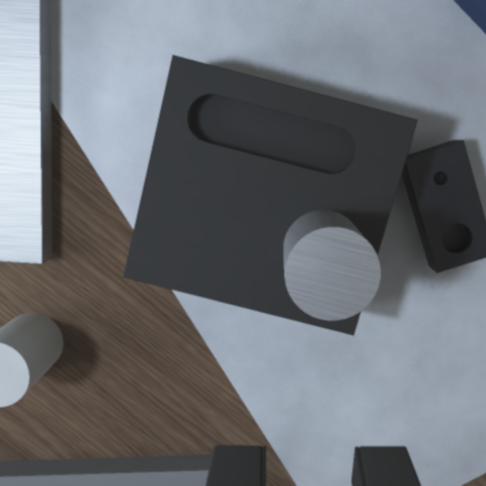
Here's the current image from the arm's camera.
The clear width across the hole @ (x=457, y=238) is 1.7 centimetres.
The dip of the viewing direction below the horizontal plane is 79 deg.
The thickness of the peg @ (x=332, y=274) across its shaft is 4.1 centimetres.
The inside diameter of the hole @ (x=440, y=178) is 0.8 centimetres.
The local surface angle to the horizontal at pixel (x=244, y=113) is 0 deg.
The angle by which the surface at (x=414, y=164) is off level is 0 deg.
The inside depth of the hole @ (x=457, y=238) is 1.3 centimetres.
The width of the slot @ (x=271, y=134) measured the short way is 2.4 centimetres.
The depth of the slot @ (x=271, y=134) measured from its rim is 0.9 centimetres.
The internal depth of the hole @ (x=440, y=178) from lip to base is 0.9 centimetres.
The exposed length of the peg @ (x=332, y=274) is 5.8 centimetres.
